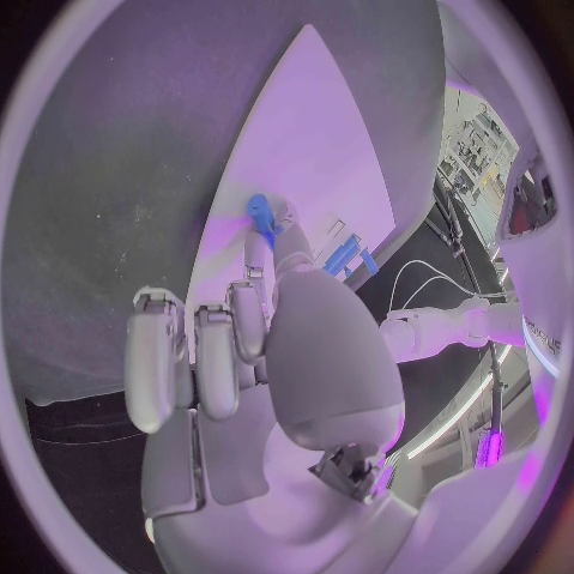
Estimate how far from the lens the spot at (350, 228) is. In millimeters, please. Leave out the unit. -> 220
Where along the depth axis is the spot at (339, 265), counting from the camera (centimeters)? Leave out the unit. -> 21.3
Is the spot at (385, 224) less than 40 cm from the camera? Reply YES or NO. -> YES.
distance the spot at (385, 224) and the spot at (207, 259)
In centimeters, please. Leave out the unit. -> 32.9
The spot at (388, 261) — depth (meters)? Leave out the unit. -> 0.693
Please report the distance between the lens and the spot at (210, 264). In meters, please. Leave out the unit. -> 0.129
